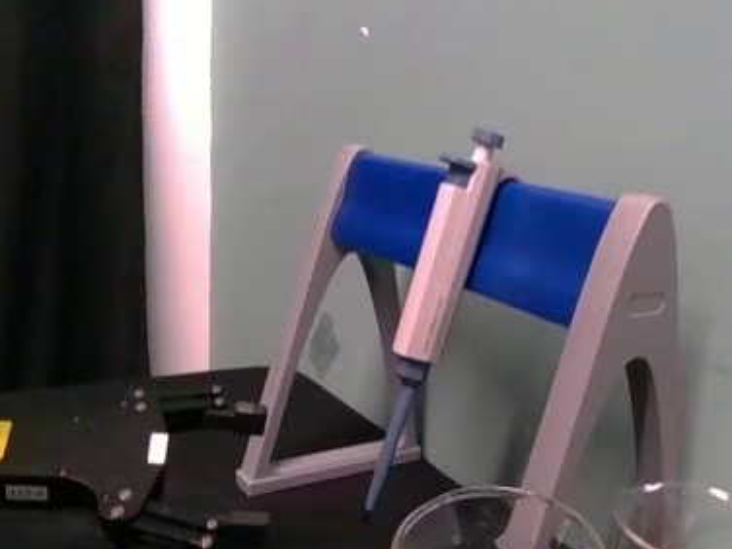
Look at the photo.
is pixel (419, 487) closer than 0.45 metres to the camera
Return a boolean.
false
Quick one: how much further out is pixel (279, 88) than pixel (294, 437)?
approximately 0.196 metres
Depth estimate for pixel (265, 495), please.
approximately 0.603 metres
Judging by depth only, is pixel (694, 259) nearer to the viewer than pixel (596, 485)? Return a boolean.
true
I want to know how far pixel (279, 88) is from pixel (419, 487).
approximately 0.501 metres
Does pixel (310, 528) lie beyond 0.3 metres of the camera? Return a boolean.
true
